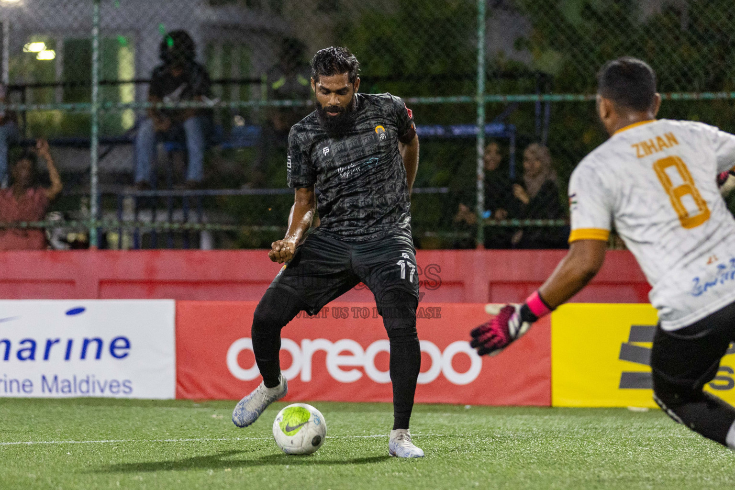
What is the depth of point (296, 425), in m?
9.08
